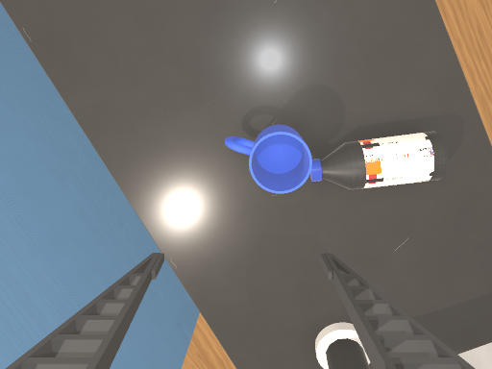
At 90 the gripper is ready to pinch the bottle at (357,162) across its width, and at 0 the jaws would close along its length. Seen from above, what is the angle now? 9°
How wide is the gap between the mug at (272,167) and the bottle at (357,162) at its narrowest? 0.5 cm
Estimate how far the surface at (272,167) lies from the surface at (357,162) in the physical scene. 12.2 cm
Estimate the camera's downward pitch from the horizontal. 74°
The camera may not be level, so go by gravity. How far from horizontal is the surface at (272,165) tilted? 1°
